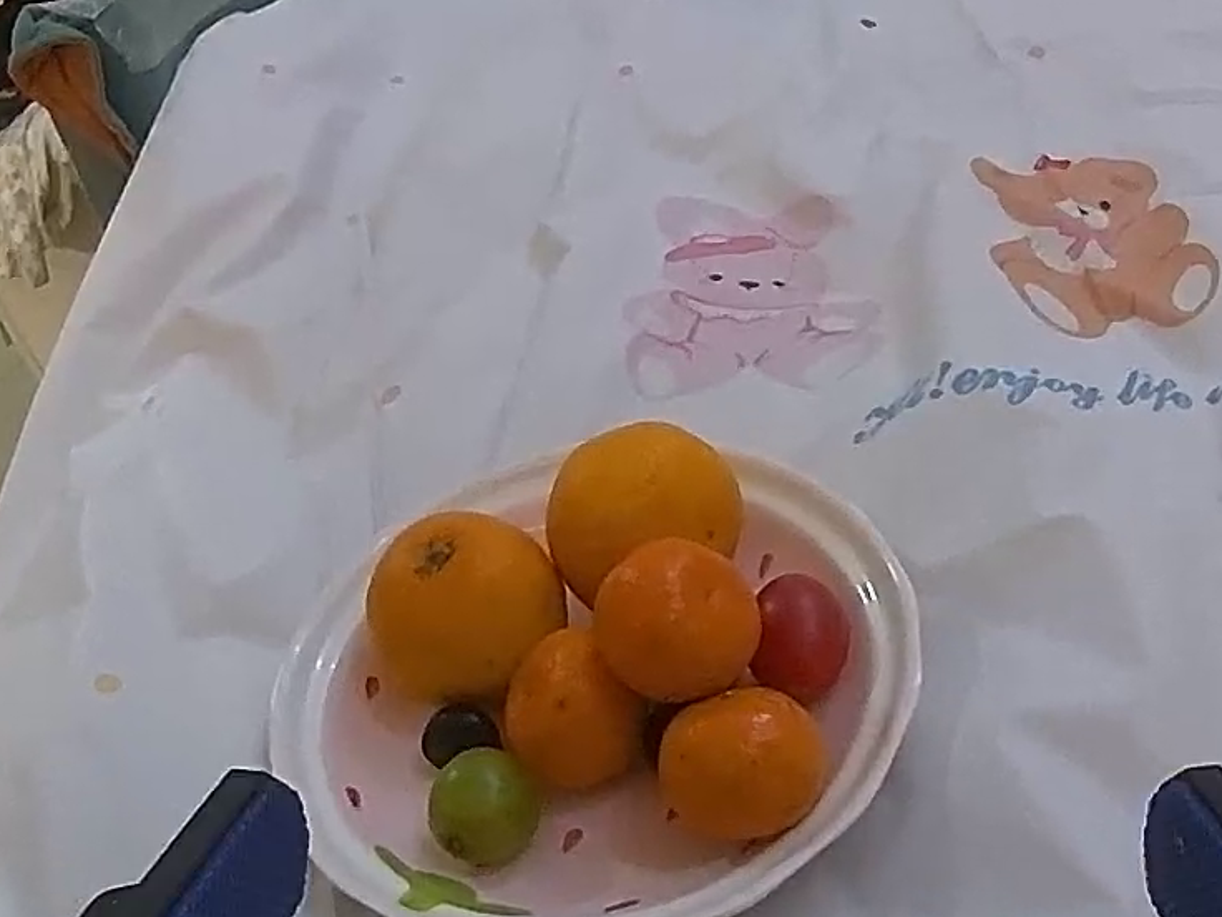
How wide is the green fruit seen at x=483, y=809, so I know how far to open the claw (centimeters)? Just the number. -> 3.2
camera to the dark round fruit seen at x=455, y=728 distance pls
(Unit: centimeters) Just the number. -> 29.3
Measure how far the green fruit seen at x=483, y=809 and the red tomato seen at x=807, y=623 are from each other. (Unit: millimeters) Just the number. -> 105
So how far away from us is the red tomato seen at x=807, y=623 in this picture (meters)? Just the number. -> 0.290
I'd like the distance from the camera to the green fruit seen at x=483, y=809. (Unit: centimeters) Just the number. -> 26.3
